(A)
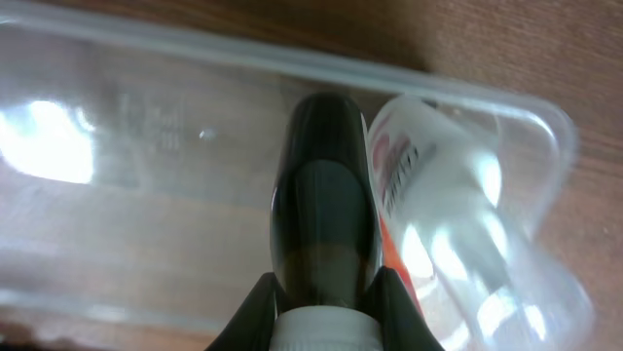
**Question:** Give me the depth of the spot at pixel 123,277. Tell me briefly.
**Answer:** About 27.7 cm.

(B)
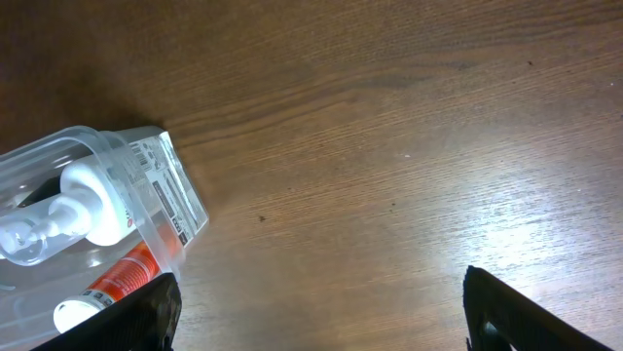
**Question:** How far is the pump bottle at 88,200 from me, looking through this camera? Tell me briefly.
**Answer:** 19.8 cm or so.

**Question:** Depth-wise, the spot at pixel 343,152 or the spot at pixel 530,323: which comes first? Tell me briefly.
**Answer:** It's the spot at pixel 530,323.

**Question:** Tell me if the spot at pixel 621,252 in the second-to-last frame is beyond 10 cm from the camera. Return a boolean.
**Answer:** True

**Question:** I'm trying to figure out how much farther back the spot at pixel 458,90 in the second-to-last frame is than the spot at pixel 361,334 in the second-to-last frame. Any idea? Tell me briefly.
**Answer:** Roughly 13.8 cm.

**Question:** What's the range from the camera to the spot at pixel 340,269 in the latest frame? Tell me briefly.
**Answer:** I'd say 32.0 cm.

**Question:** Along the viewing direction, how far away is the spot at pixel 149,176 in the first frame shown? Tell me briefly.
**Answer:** I'd say 23.4 cm.

